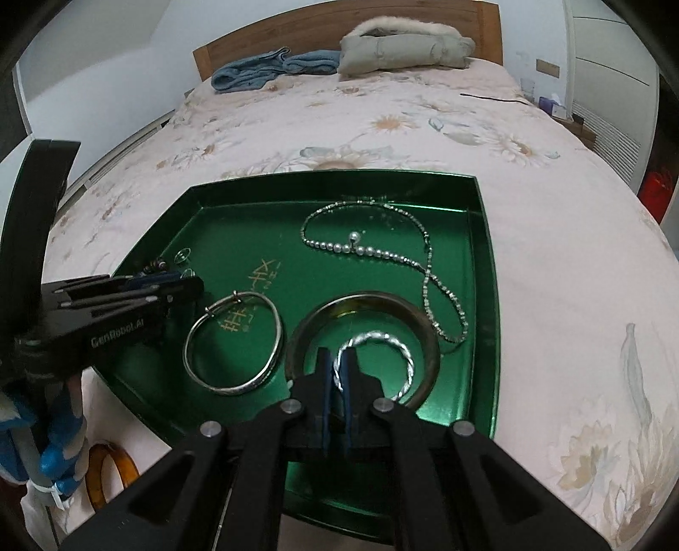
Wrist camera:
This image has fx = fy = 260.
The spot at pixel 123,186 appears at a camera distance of twenty-one inches.
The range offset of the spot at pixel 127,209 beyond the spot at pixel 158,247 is five inches.
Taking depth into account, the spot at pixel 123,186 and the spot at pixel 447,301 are thirty-three inches apart.
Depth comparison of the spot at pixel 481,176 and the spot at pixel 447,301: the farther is the spot at pixel 481,176.
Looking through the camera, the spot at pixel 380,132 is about thirteen inches away.
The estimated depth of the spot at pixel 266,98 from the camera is thirty-two inches.
